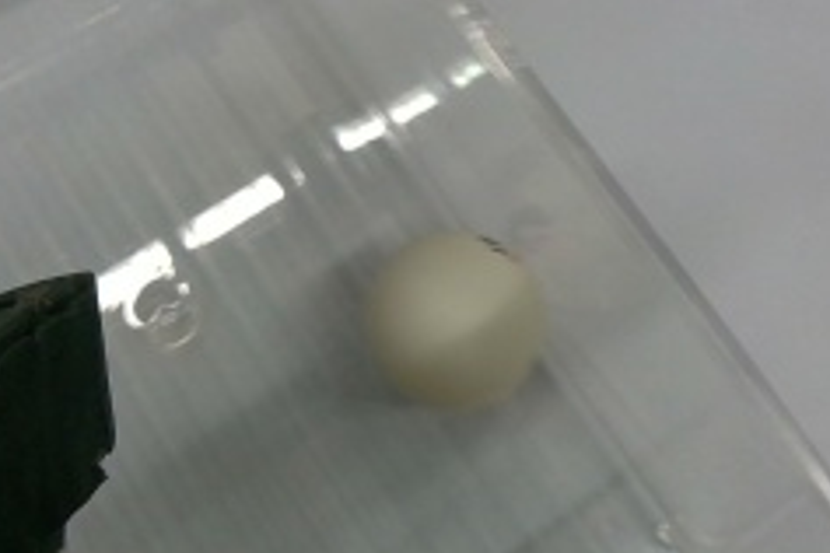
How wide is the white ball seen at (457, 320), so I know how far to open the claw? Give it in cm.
4.2 cm.
